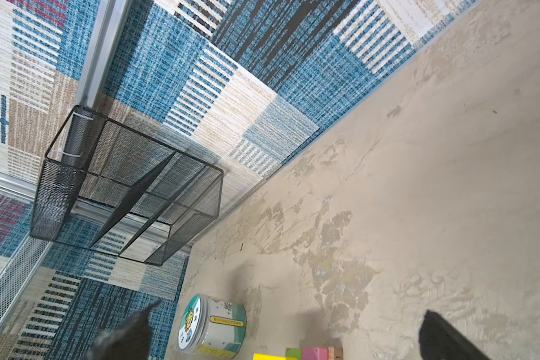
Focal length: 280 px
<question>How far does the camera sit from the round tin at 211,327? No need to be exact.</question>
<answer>roughly 17 inches</answer>
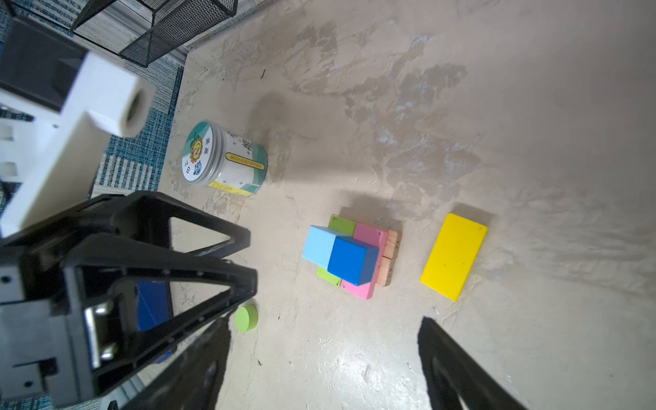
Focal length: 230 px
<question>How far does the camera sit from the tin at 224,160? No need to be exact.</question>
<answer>roughly 12 inches</answer>
